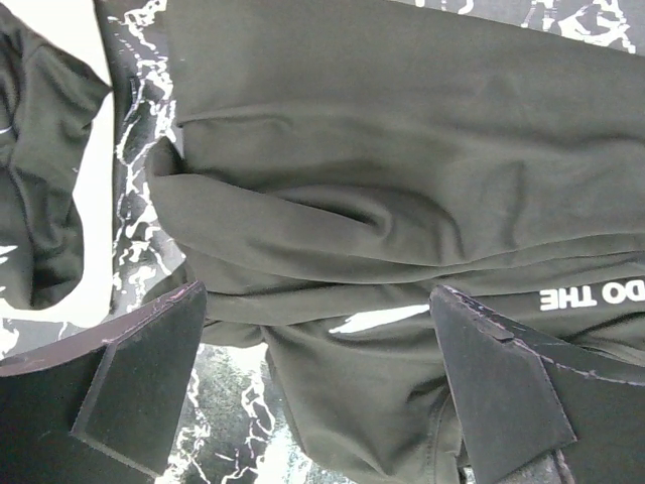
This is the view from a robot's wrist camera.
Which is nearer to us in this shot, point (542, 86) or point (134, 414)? Point (134, 414)
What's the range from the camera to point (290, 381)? Around 25.9 cm
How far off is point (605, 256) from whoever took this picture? Around 25.2 cm
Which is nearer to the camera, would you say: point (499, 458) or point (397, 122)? Point (499, 458)
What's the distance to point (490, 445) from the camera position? Around 10.1 cm
